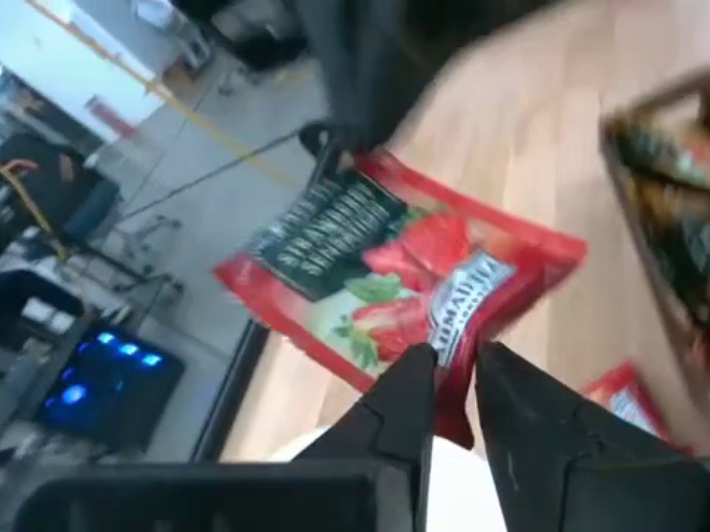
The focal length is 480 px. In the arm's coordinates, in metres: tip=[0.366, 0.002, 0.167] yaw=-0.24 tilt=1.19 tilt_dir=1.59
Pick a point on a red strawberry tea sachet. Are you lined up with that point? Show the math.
Red strawberry tea sachet: pixel (401, 259)
Spot straight below the gripper: (449, 354)
Offset right in the image ≈ -0.007 m
Offset up in the image ≈ 0.027 m
Image right, in the arm's axes = (cos(yaw), sin(yaw)) = (cos(-0.24), sin(-0.24)) = (0.971, -0.238)
Image up, in the arm's axes = (-sin(yaw), cos(yaw)) = (0.238, 0.971)
Move = offset right * image right + offset up * image up = -0.007 * (0.971, -0.238) + 0.027 * (0.238, 0.971) = (0.000, 0.028) m
Target = tip + move = (0.366, 0.002) + (0.000, 0.028) = (0.366, 0.030) m
Distance to move = sqrt(0.000^2 + 0.028^2) = 0.028 m
Lined up (within 0.02 m)? 0.028 >= 0.02, so no
